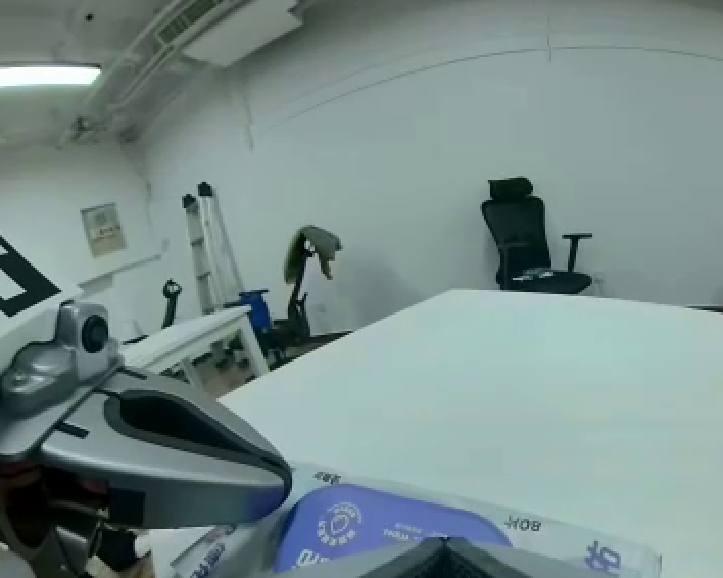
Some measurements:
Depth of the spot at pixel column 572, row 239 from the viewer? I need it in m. 1.807 metres.
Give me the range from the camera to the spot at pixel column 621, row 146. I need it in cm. 171.5 centimetres.
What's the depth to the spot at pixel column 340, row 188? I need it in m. 2.694 metres.
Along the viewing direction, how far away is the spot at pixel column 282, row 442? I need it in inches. 10.2 inches.
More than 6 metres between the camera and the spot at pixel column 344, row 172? No.
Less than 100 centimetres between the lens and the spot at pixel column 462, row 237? No.
